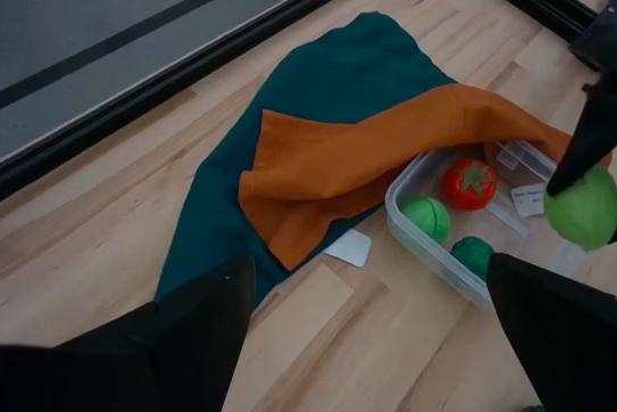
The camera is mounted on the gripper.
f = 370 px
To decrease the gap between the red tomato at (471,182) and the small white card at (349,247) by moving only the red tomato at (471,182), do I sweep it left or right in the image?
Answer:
left
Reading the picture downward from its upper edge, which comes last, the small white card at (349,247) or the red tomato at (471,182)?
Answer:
the small white card
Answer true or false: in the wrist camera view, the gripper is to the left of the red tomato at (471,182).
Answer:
true
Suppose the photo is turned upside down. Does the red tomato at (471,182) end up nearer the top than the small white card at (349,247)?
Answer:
no
